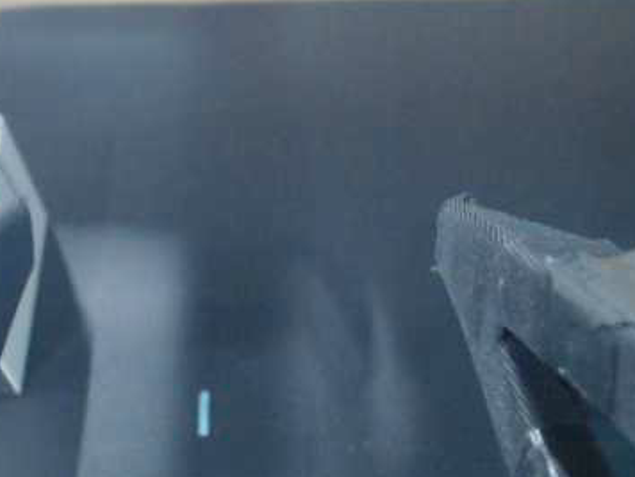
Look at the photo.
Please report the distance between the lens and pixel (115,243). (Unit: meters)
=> 0.338 meters.
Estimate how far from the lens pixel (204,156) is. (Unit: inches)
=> 13.9 inches.
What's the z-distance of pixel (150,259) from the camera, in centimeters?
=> 33.5 centimeters.
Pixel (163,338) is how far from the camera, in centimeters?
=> 32.2 centimeters.
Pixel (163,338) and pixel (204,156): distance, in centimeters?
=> 6.2 centimeters.
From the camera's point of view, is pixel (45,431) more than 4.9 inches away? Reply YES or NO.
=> YES.
